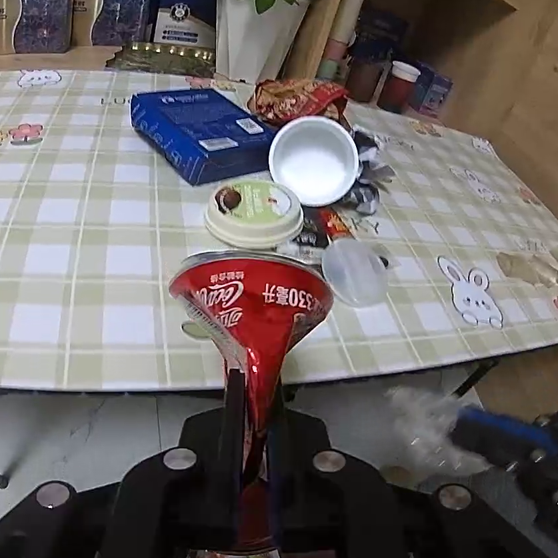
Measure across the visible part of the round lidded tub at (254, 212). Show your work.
Actual size ~ 8.4 cm
Edge pixels: (204, 213), (302, 216)
Size in pixels = sqrt((302 - 204)**2 + (216 - 213)**2) = 98 px
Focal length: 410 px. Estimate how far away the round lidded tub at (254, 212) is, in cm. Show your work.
Distance from the camera = focal length * actual size / size in pixels = 410 * 8.4 / 98 = 35.1 cm
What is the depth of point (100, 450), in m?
0.648
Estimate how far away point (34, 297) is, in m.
0.265
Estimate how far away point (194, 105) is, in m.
0.444
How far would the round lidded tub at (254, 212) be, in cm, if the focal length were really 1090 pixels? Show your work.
Distance from the camera = focal length * actual size / size in pixels = 1090 * 8.4 / 98 = 93.4 cm
